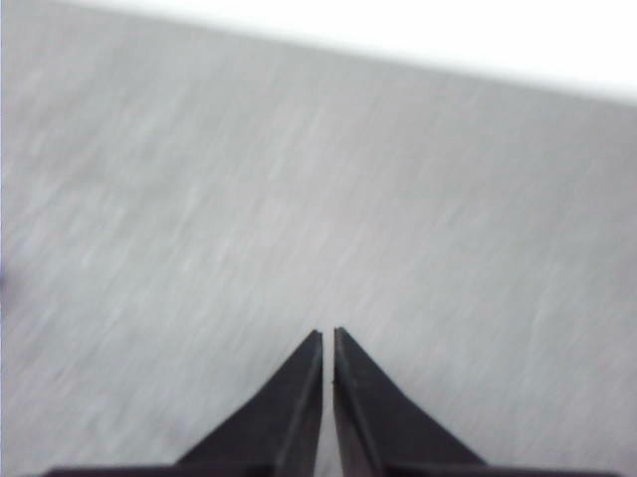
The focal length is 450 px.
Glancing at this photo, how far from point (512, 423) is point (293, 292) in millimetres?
184

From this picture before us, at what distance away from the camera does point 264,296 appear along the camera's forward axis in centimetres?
36.4

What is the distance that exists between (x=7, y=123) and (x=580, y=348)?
604 mm

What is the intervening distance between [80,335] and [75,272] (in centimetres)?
6.2

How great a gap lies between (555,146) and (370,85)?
23.4cm

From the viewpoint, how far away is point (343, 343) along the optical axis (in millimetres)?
113

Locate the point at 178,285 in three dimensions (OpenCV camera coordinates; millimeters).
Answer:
(-121, 40, 367)

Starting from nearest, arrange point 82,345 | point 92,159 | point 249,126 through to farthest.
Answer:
point 82,345
point 92,159
point 249,126

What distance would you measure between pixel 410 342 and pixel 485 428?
0.248 ft

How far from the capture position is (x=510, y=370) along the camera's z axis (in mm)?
332

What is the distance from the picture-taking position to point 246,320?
34.9 centimetres

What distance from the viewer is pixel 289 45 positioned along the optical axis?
2.098 feet

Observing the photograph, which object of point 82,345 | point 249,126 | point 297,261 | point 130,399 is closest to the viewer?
point 130,399

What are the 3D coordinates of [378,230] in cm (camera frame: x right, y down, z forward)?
(4.8, -0.7, 41.8)

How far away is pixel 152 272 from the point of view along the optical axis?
1.228 ft

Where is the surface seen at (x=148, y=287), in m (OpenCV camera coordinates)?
(-0.144, 0.041, 0.364)

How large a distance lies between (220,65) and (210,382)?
43.8 cm

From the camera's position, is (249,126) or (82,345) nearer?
(82,345)

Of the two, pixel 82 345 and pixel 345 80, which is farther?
pixel 345 80

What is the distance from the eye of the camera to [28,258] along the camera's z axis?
1.239 ft

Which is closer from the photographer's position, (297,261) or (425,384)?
(425,384)

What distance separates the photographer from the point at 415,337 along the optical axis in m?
0.346

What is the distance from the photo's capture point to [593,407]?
0.316m
